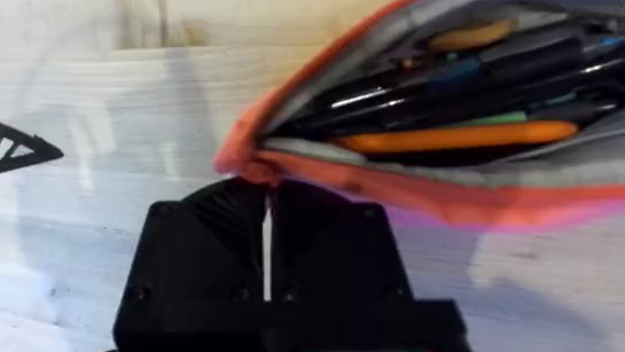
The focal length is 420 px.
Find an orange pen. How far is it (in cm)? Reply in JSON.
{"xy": [459, 135], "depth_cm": 19.9}
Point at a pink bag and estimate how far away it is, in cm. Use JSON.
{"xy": [533, 212], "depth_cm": 18.0}
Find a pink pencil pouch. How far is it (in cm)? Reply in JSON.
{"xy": [442, 192], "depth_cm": 18.0}
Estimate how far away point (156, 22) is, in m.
0.298
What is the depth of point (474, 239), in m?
0.241
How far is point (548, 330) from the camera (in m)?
0.232
